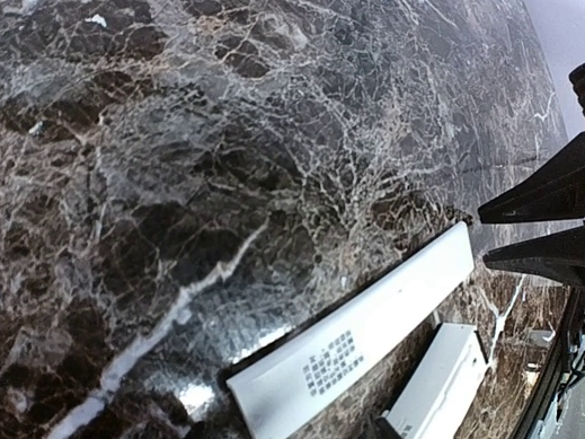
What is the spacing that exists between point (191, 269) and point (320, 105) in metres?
0.076

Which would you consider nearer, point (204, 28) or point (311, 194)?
point (204, 28)

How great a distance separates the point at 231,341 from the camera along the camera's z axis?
0.348 ft

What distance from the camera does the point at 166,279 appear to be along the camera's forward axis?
0.314 ft

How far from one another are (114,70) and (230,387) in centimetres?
9.3

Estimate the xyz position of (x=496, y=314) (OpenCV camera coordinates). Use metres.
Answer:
(0.134, 0.061, 0.225)

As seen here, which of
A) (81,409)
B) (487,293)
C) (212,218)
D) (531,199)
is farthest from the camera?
(487,293)

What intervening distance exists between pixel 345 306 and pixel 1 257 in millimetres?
106

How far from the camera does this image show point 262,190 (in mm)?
118

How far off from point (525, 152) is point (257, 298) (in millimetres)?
297

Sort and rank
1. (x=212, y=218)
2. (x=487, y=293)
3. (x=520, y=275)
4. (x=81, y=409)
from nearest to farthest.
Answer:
(x=81, y=409) < (x=212, y=218) < (x=487, y=293) < (x=520, y=275)

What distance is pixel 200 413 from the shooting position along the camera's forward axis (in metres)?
0.097

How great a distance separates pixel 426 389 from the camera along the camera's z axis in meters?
0.140

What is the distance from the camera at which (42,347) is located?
74 millimetres

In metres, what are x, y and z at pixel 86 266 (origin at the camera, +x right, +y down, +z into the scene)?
(-0.049, 0.011, 0.083)

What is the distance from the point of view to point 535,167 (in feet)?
1.041

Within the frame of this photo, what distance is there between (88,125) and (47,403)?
69 millimetres

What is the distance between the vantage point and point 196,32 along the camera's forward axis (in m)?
0.107

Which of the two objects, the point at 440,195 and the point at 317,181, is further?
the point at 440,195

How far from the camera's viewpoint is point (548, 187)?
0.169 m

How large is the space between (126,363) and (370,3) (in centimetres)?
18.2

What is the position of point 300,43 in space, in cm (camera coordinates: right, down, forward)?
(0.3, -6.6, 13.4)

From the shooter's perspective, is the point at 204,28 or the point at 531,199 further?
the point at 531,199
